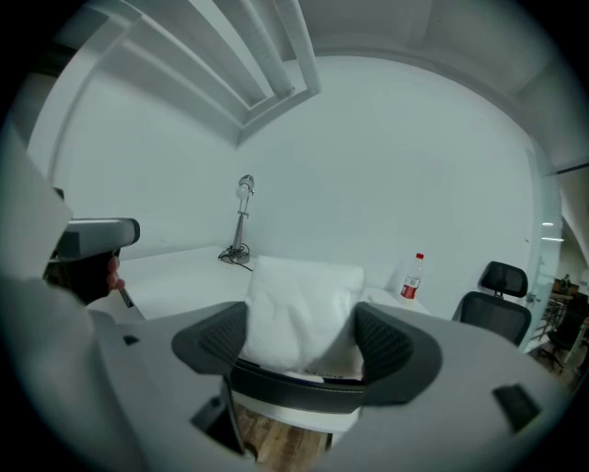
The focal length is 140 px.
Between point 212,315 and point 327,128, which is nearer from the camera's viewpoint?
point 212,315

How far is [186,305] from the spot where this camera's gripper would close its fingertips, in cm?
37.2

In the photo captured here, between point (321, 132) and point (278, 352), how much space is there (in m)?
0.907

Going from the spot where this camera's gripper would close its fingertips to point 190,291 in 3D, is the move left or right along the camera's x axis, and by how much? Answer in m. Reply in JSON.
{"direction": "left", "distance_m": 0.324}

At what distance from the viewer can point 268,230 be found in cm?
78.8

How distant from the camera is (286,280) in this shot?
9.4 centimetres

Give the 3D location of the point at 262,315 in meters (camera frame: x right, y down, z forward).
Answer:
(-0.023, 0.054, 0.084)

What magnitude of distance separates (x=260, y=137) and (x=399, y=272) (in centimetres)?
114.5

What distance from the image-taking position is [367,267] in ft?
2.123

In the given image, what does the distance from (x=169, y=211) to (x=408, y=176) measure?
3.984 ft

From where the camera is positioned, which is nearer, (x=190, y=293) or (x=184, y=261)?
(x=190, y=293)

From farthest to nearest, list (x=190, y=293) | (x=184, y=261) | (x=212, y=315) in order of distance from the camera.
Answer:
(x=184, y=261), (x=190, y=293), (x=212, y=315)

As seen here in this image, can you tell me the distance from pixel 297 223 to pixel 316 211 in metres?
0.116

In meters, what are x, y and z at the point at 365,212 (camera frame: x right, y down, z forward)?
(0.334, -0.110, 0.638)

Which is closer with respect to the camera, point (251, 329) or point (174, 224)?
point (251, 329)

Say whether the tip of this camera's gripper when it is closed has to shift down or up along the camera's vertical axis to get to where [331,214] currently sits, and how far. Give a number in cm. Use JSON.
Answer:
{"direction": "up", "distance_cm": 15.7}

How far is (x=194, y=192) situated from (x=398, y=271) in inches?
46.09

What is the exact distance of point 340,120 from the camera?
0.644 meters

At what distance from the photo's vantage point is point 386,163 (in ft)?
1.942

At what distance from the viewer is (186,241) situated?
2.180 feet

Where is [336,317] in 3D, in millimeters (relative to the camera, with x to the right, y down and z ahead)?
(23, 50, 75)

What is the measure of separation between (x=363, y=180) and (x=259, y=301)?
0.724 metres

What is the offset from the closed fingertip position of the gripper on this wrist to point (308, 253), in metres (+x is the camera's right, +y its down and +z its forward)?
(0.065, 0.047, 0.620)

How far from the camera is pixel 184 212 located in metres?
0.626

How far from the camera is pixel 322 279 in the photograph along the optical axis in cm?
9.0

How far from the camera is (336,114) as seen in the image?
2.126 ft

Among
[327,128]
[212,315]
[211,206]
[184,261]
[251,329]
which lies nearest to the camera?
[212,315]
